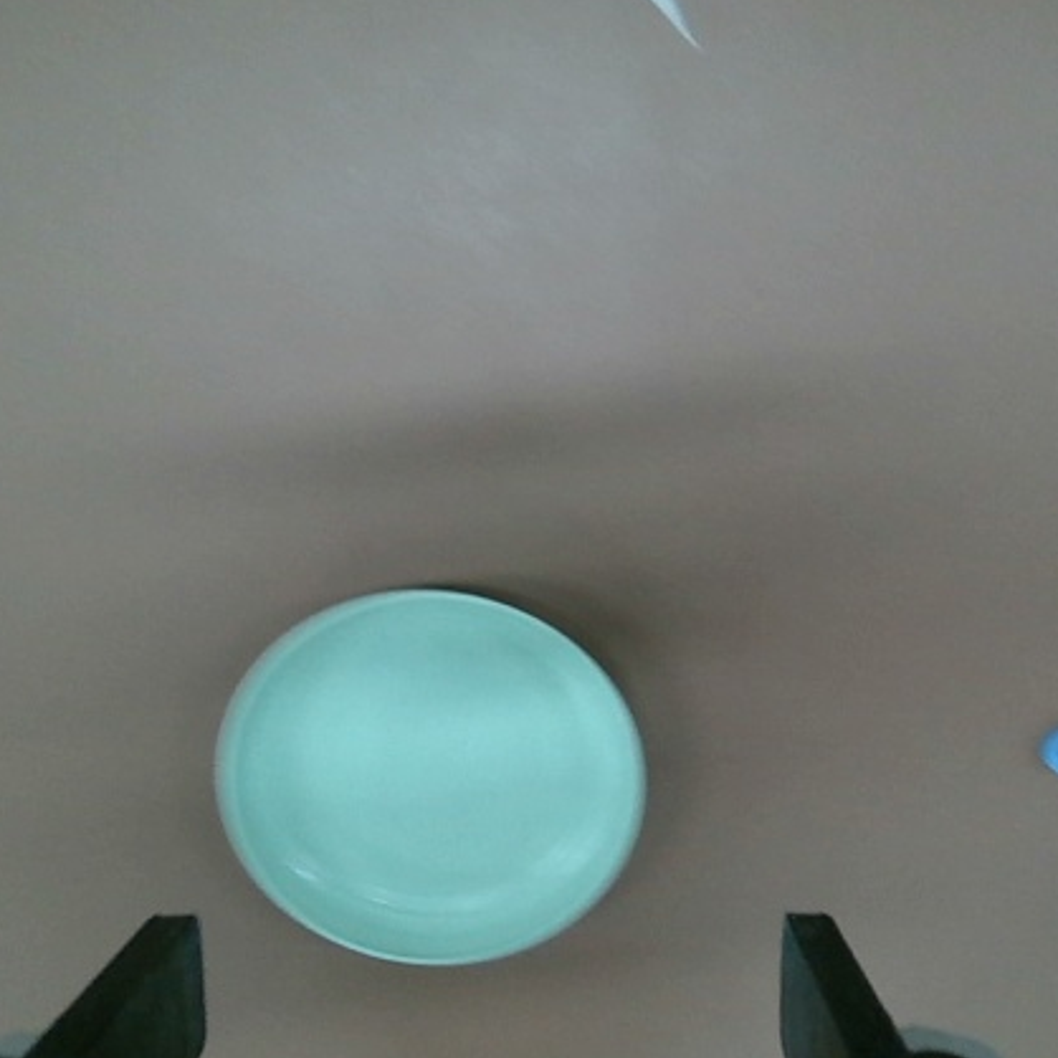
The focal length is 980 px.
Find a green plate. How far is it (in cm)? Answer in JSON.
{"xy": [434, 763], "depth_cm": 48.9}
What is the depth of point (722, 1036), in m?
0.547
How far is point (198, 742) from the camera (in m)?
0.487
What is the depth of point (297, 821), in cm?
49.1
